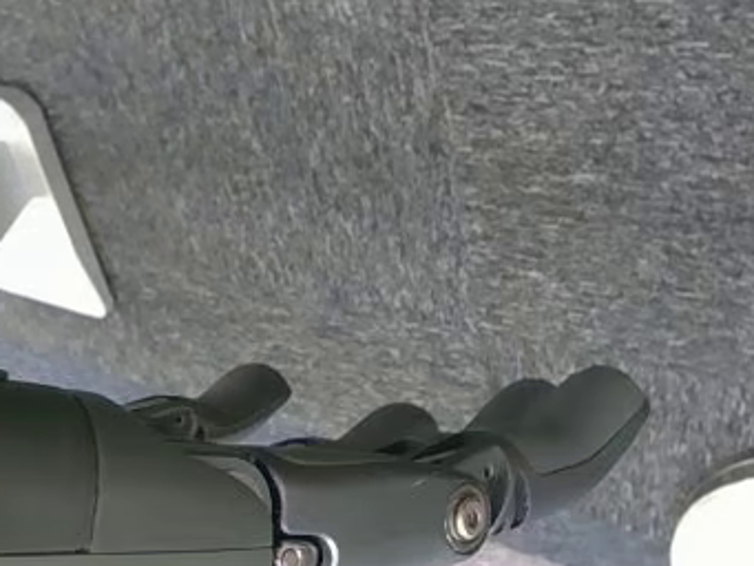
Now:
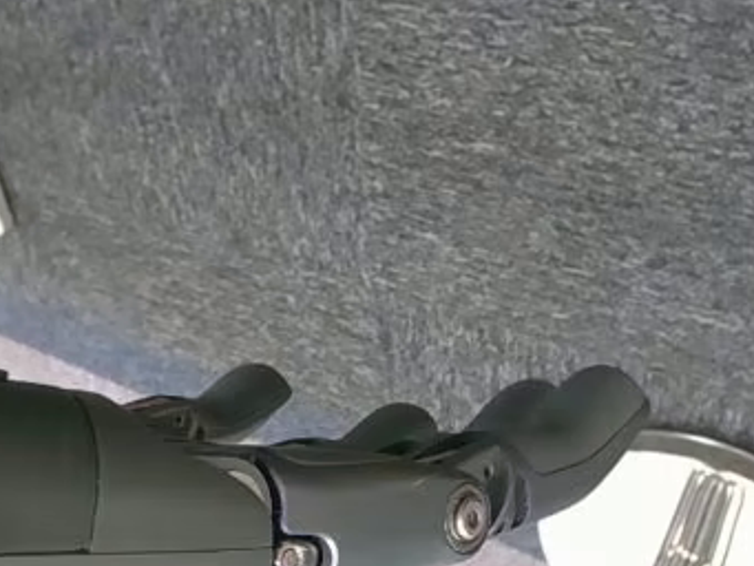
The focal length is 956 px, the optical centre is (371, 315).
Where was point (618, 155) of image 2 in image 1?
[724, 171]
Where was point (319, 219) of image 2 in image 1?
[418, 269]
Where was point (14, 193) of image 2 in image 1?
[114, 274]
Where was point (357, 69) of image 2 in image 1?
[447, 114]
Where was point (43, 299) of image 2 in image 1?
[146, 377]
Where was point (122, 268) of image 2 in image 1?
[223, 338]
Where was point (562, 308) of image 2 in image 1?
[678, 334]
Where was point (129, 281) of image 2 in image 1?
[230, 351]
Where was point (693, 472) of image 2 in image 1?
out of view
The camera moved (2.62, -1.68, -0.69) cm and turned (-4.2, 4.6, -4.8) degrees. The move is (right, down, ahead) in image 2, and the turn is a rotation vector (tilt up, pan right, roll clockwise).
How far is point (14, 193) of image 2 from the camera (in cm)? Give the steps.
In image 1: (114, 274)
Lens distortion: small
Corrected for the turn = (114, 274) rotated by (4.2, -4.6, 4.8) degrees = (35, 176)
Shift in x = 35 − 14 = 21 px
Pixels from centre = 35 − 371 = -336 px
Depth = (focal length × move right − pixels from centre × move ahead) / shift = (956 × 2.62 − (-336) × (-0.69)) / 21 = (2504.72 − 231.84) / 21 = 2272.88 / 21 = 108.2 cm
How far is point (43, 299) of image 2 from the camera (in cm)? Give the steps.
In image 1: (146, 377)
Lens distortion: small
Corrected for the turn = (146, 377) rotated by (4.2, -4.6, 4.8) degrees = (62, 285)
Shift in x = 62 − 43 = 19 px
Pixels from centre = 62 − 371 = -309 px
Depth = (focal length × move right − pixels from centre × move ahead) / shift = (956 × 2.62 − (-309) × (-0.69)) / 19 = (2504.72 − 213.21) / 19 = 2291.51 / 19 = 120.6 cm
